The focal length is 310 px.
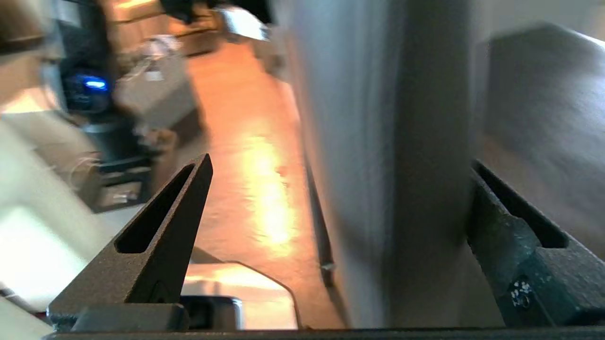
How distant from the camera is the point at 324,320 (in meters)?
0.710

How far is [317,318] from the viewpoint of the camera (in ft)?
2.344
